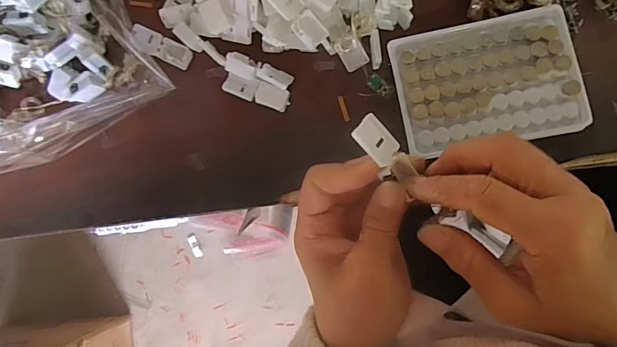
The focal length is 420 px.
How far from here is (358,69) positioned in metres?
0.338

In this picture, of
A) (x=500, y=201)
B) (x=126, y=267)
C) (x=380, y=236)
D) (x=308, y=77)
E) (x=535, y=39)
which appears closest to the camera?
(x=500, y=201)

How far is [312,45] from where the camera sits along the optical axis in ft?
1.069

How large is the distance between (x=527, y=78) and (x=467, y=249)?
6.00 inches

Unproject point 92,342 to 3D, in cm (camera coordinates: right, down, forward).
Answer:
(-47.1, 36.8, 97.0)

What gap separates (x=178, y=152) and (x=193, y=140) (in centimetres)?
1.7

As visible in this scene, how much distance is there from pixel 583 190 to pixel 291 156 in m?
0.209

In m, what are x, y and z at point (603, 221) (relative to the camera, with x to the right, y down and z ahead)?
(0.142, 0.023, 0.196)

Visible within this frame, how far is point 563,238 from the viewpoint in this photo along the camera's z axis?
0.630 feet

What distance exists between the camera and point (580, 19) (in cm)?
30.5

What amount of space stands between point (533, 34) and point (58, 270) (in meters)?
1.241

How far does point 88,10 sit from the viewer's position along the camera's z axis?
0.369m

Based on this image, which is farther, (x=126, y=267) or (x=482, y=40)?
(x=126, y=267)

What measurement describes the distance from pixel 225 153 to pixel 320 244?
0.455 ft

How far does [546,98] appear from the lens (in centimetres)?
29.6

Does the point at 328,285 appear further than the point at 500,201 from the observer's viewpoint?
Yes

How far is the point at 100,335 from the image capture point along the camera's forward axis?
1.002 metres

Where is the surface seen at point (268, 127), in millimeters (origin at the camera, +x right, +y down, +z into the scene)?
(-33, -39, 352)

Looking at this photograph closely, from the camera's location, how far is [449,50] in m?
0.309

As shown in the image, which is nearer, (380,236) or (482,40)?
(380,236)

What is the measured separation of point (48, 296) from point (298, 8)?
3.795 ft

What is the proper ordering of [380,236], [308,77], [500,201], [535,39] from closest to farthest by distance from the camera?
[500,201]
[380,236]
[535,39]
[308,77]

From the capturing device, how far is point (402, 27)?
33.6cm
